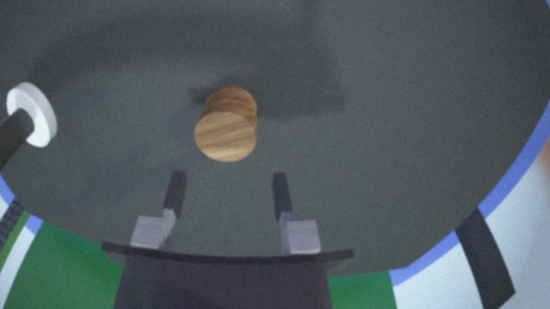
In the pointing direction, the distance still to close between the jaws and the cylinder is 0.029 meters.
The spot at pixel (17, 65) is located 0.294 meters from the end effector's fingertips.
The side of the gripper that the spot at pixel (33, 173) is on is the left.
Measured left/right from the fingertips, the cylinder sits 0.002 meters left.
The gripper's remaining advance to be level with the spot at pixel (33, 173) is 0.089 meters.
